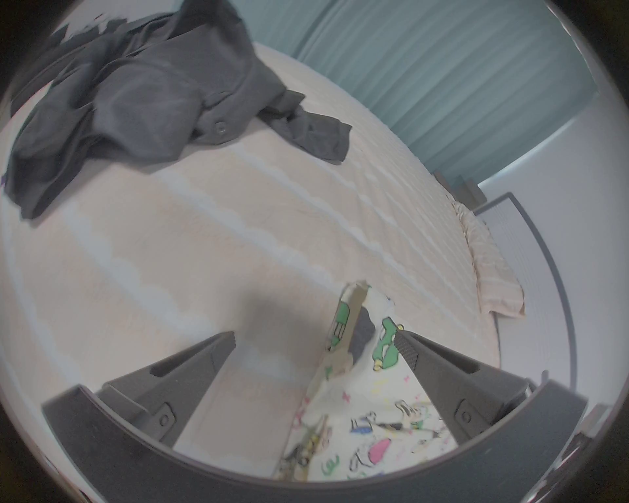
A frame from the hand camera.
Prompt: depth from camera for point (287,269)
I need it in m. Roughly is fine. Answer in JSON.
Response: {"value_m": 0.13}

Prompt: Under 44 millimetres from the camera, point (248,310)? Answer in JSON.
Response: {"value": false}

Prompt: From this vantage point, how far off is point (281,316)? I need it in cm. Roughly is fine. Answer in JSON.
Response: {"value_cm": 11}

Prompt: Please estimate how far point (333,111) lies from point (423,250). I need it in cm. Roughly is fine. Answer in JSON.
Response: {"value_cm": 41}

